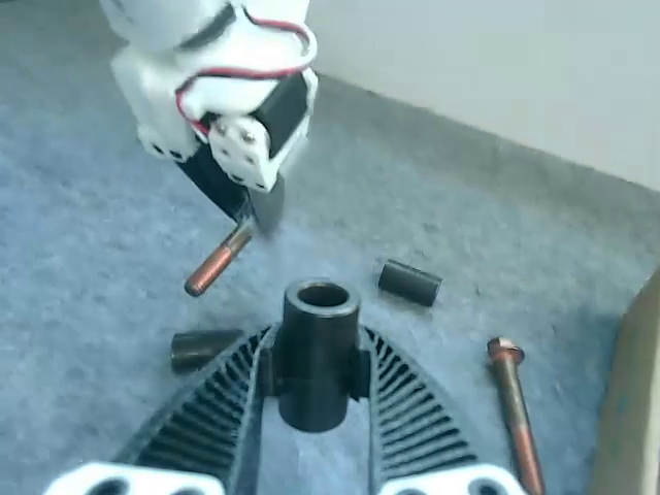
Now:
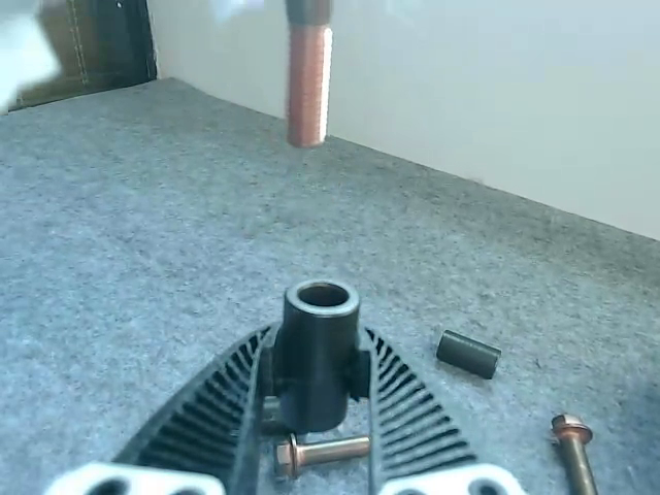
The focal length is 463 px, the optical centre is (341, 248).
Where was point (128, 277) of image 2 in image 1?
[48, 211]
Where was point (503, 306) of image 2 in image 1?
[448, 236]
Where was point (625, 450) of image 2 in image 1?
[555, 371]
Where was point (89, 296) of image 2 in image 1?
[5, 231]
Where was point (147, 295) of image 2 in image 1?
[70, 229]
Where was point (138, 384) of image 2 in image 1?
[62, 322]
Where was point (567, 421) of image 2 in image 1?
[502, 343]
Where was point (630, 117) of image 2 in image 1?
[582, 40]
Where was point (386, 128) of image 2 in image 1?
[334, 50]
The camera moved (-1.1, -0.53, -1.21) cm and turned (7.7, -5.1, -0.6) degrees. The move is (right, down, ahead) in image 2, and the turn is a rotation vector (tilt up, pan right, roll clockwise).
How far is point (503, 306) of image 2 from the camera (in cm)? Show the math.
Same point in image 1: (448, 236)
Lens distortion: small
With the camera's turn undone = (448, 236) rotated by (-7.7, 5.1, 0.6) degrees = (493, 300)
Parallax in x = 493 − 503 = -10 px
Pixels from centre = 493 − 341 = 152 px
Depth = (focal length × move right − pixels from centre × move ahead) ÷ parallax = (463 × (-1.1) − 152 × (-1.21)) ÷ (-10) = (-509.3 − (-183.92)) ÷ (-10) = -325.38 ÷ (-10) = 32.5 cm
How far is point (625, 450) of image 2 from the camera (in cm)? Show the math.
Same point in image 1: (555, 371)
Lens distortion: small
With the camera's turn undone = (555, 371) rotated by (-7.7, 5.1, 0.6) degrees = (618, 451)
Parallax in x = 618 − 625 = -7 px, too small to triangulate
Depth ≈ 24.0 cm
